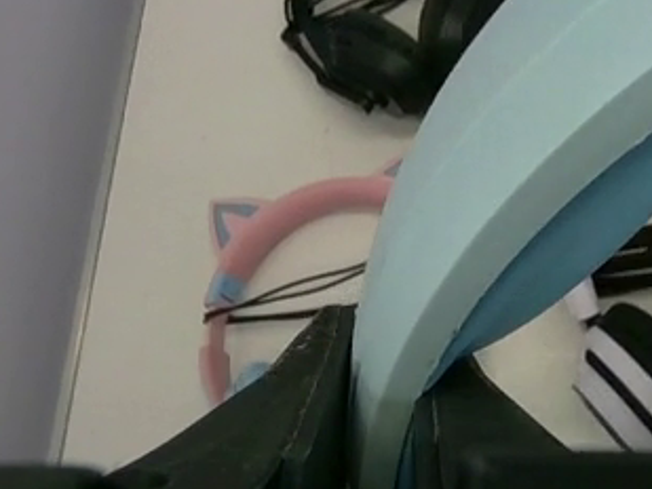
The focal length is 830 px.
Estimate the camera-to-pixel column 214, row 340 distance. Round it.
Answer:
I'd estimate 54 centimeters.
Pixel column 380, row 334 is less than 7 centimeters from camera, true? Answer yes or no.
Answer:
No
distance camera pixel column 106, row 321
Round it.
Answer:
Maybe 62 centimeters.
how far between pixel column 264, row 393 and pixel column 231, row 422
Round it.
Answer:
Roughly 1 centimeter.
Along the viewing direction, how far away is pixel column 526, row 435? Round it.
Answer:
Estimated at 8 centimeters.
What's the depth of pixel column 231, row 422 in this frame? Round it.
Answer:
9 centimeters or so.
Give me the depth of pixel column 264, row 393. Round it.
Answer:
The camera is 10 centimeters from pixel column 264, row 393.
